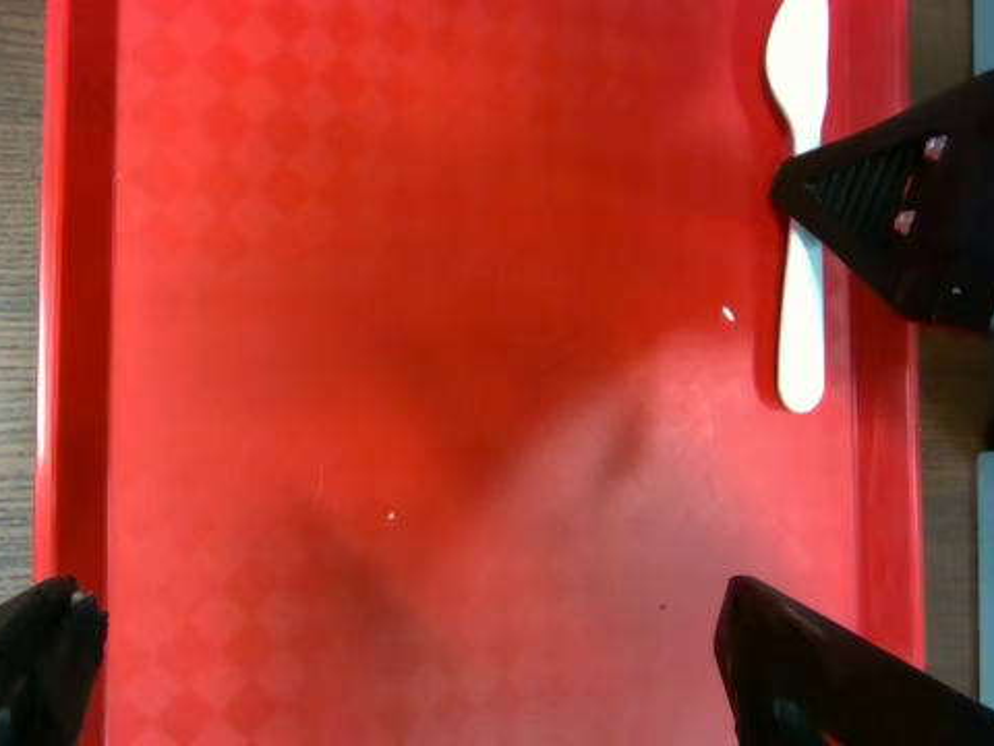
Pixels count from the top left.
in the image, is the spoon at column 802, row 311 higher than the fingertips yes
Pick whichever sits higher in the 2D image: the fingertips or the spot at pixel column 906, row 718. the fingertips
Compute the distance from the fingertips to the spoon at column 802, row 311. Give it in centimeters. 21.7 cm
